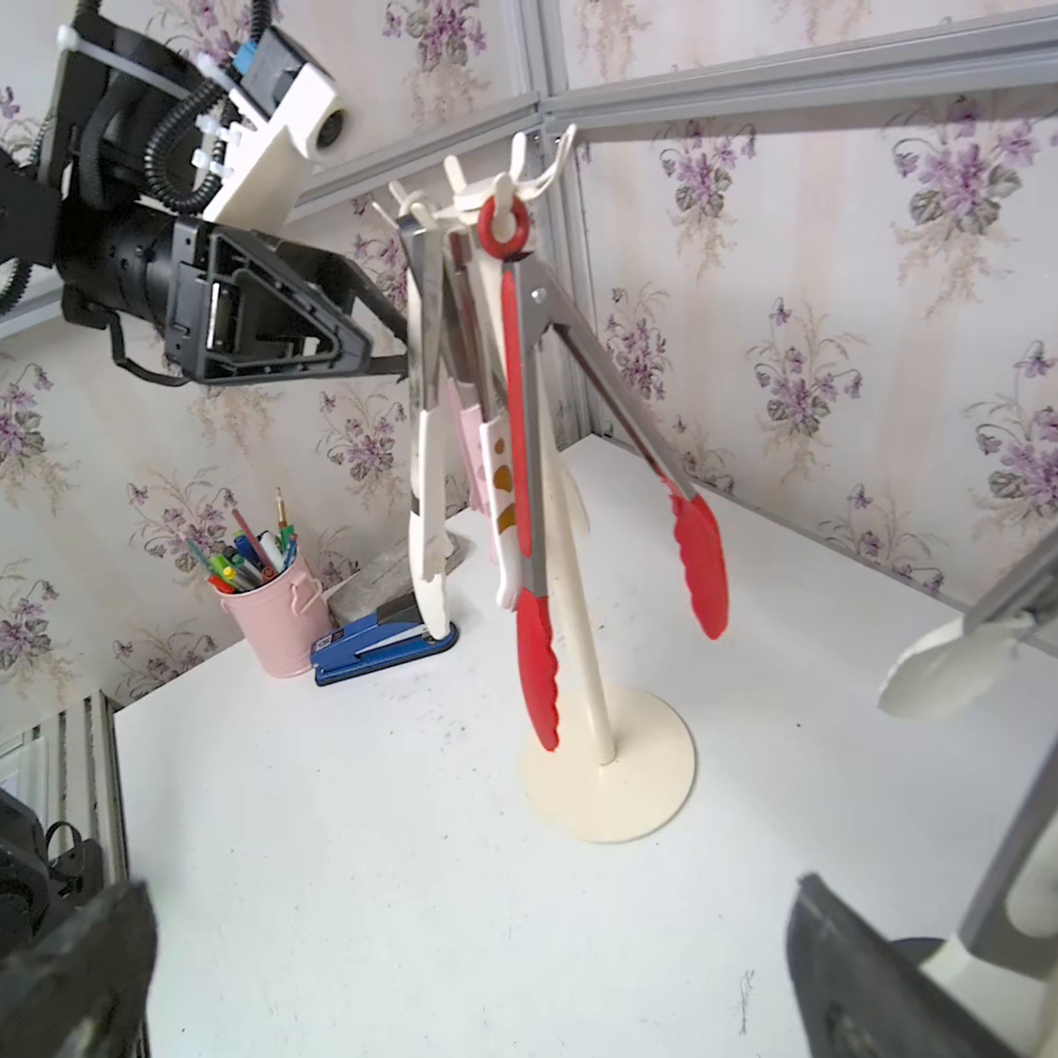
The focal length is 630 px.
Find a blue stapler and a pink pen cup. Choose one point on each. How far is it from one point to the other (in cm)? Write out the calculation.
Blue stapler: pixel (387, 640), depth ≈ 65.8 cm
Pink pen cup: pixel (280, 616), depth ≈ 64.6 cm
Gap across the image ≈ 11.1 cm
Depth gap = 65.8 - 64.6 = 1.2 cm
Straight-line distance = sqrt(gap across the image^2 + depth gap^2) = sqrt(11.1^2 + 1.2^2) = 11.2 cm
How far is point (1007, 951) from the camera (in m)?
0.153
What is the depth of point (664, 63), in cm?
59.9
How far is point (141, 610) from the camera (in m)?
0.748
